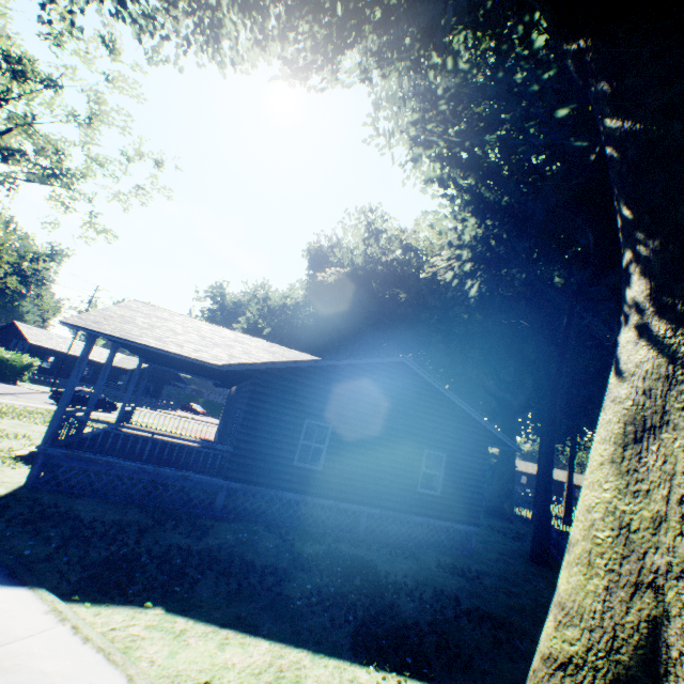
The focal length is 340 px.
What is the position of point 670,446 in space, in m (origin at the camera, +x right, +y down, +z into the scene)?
(4.77, 1.51, 4.96)

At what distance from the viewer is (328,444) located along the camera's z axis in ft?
40.0

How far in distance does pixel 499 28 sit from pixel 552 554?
982 inches

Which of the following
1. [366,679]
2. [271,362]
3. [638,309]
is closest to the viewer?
[366,679]

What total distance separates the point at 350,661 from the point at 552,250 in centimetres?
1744

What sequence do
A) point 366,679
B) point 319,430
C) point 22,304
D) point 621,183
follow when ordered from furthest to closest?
point 22,304, point 319,430, point 621,183, point 366,679

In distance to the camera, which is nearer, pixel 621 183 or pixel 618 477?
pixel 618 477

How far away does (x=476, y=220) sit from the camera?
13.3 metres

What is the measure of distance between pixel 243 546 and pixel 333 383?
5.78 m

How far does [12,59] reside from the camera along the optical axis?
13.7m

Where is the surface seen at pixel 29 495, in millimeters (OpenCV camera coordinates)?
(-7977, 3913, 8727)

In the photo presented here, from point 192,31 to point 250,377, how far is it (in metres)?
20.7

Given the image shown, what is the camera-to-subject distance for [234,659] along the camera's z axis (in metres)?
4.90

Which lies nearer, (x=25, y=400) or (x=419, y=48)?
(x=419, y=48)

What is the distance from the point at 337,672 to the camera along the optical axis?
16.9 ft

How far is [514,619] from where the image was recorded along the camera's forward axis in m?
8.64

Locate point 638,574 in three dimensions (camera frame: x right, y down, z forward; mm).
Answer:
(4021, 3152, 4637)

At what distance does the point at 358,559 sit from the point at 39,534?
766 cm

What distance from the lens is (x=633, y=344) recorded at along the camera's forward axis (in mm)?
6012

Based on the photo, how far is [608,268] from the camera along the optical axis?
13602 mm

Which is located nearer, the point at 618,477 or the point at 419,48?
the point at 618,477

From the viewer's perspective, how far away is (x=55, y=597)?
507 centimetres

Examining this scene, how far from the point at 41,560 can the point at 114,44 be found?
823 inches
